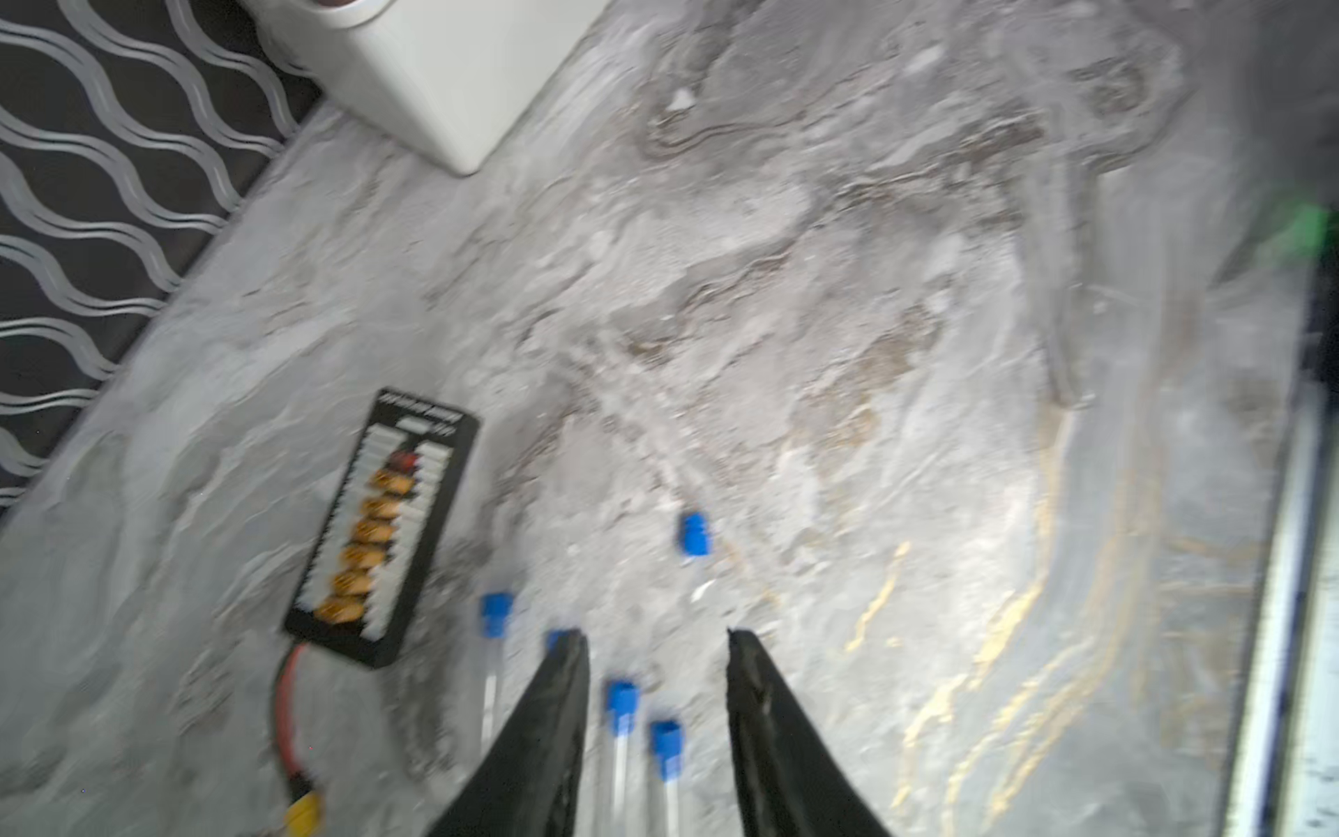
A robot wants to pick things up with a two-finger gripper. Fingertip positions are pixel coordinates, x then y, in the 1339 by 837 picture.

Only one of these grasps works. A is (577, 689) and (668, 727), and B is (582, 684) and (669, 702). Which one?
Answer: B

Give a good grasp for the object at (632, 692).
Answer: [[586, 716], [665, 685]]

